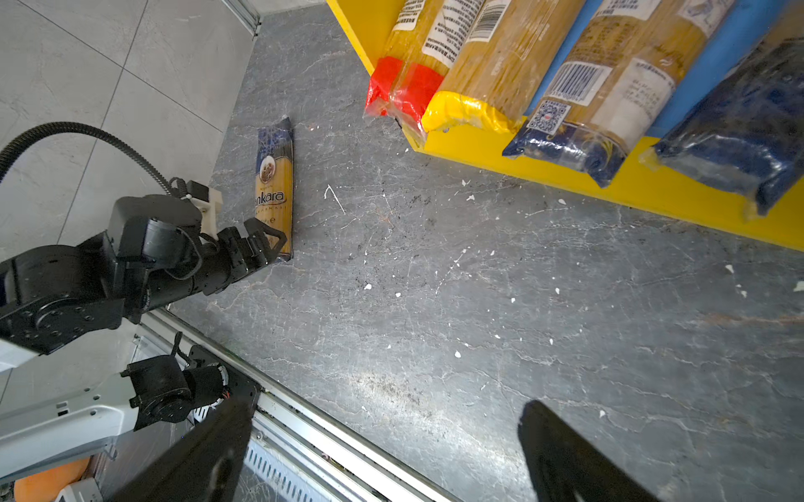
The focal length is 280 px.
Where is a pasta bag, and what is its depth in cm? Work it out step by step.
Position in the image: (635, 53)
Edges: (573, 47), (663, 107)
Apparent size = √((663 − 573)² + (107 − 47)²) = 108 px
Physical size ≈ 7.4 cm
Distance from the camera = focal length × physical size ÷ apparent size = 280 × 7.4 ÷ 108 = 19.2 cm
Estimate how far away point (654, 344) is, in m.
0.29
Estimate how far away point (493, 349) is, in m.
0.35
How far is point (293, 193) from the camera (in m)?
0.54
